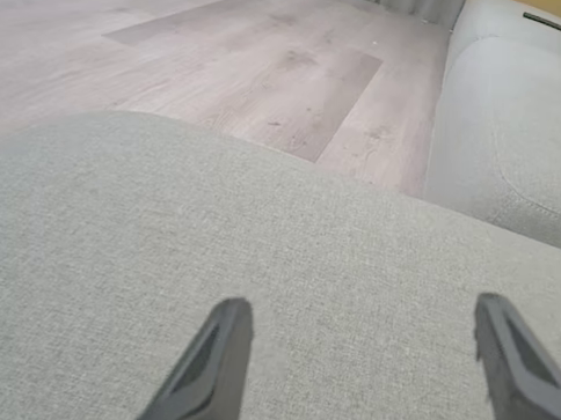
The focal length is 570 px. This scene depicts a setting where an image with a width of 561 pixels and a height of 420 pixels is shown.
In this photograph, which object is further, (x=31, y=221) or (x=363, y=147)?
(x=363, y=147)

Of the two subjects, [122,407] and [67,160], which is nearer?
[122,407]

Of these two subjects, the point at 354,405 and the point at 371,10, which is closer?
the point at 354,405

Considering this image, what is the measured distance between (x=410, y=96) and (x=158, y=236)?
1.877 metres

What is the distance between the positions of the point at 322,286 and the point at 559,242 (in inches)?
16.94

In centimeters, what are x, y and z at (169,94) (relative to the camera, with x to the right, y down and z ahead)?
(-27.0, -28.7, 150.0)

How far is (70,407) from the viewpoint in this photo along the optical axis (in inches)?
8.82

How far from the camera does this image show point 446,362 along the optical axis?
28.1 centimetres

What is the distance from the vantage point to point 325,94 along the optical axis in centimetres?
183.6

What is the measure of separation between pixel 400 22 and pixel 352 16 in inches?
16.76

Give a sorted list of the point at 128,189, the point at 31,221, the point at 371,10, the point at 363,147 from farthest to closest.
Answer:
the point at 371,10 → the point at 363,147 → the point at 128,189 → the point at 31,221

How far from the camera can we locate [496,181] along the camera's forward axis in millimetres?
685

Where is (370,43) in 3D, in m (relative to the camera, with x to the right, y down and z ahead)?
(0.411, -0.753, 2.609)

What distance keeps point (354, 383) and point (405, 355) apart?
38 millimetres

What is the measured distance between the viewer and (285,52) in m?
2.098

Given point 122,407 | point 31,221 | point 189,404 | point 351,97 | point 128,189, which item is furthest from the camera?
point 351,97

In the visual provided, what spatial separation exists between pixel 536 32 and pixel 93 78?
1268 mm

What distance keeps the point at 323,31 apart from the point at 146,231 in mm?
2371

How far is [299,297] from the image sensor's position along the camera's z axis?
1.001 ft

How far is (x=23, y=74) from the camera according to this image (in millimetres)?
1381

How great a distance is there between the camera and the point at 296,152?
54.64 inches

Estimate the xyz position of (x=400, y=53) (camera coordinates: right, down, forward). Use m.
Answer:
(0.554, -0.717, 2.625)

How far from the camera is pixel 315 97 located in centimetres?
177.2
